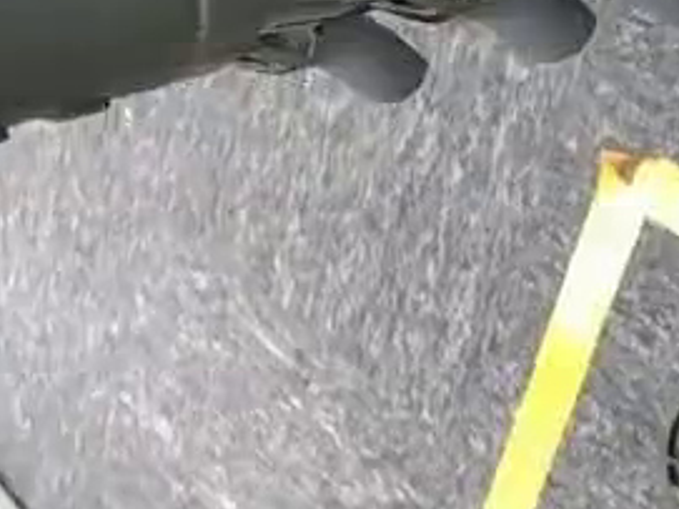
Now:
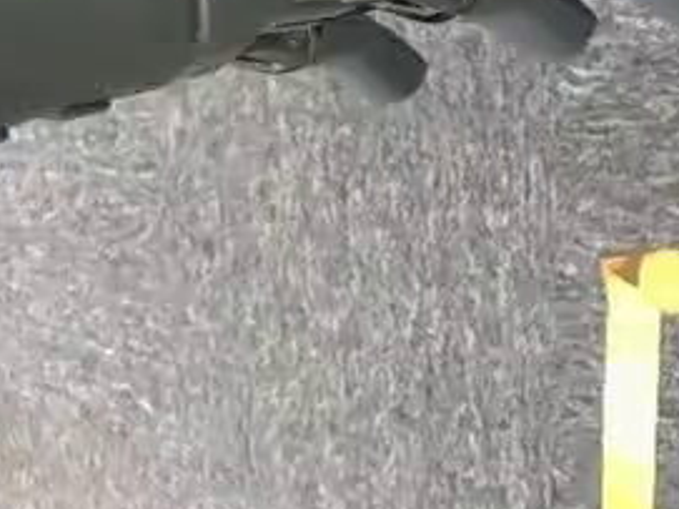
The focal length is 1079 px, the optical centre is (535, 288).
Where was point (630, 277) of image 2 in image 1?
[625, 173]
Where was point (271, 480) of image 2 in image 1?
[231, 235]
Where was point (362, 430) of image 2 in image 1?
[329, 220]
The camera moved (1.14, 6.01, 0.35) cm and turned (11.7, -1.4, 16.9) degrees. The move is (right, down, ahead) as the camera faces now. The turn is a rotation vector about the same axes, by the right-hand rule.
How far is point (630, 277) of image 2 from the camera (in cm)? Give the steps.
Match in image 1: (625, 173)
Lens distortion: small
Without the rotation = (625, 173) rotated by (-11.7, 1.4, -16.9) degrees = (646, 366)
Shift in y = 366 - 277 = 89 px
Pixels from centre = 366 - 288 = 78 px
Depth = (focal length * move down - pixels from centre * move ahead) / shift = (1079 * 6.01 - 78 * 0.35) / 89 = (6484.79 - 27.3) / 89 = 6457.49 / 89 = 72.6 cm
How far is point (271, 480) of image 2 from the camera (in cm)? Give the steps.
Match in image 1: (231, 235)
Lens distortion: small
Without the rotation = (231, 235) rotated by (-11.7, 1.4, -16.9) degrees = (284, 542)
Shift in y = 542 - 480 = 62 px
Pixels from centre = 542 - 288 = 254 px
Depth = (focal length * move down - pixels from centre * move ahead) / shift = (1079 * 6.01 - 254 * 0.35) / 62 = (6484.79 - 88.9) / 62 = 6395.89 / 62 = 103.2 cm
